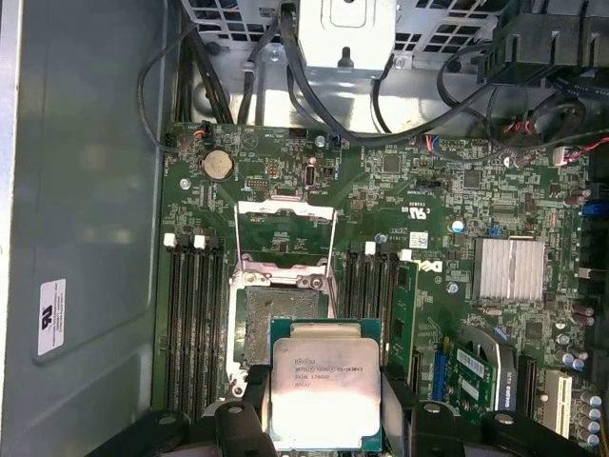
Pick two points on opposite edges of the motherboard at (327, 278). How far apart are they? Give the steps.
True size ≈ 30.0 cm
Edge pixels: (159, 266), (576, 296)
Size in the image = √((576 - 159)² + (296 - 266)²) = 418 px
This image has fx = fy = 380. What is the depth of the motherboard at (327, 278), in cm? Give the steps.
Depth = focal length · true size / size in the image = 380 · 30.0 / 418 = 27.3 cm
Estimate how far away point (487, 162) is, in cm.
26.9
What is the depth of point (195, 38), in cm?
26.9
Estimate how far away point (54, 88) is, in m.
0.149
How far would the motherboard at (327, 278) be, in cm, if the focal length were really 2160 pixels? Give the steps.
Depth = focal length · true size / size in the image = 2160 · 30.0 / 418 = 155.0 cm
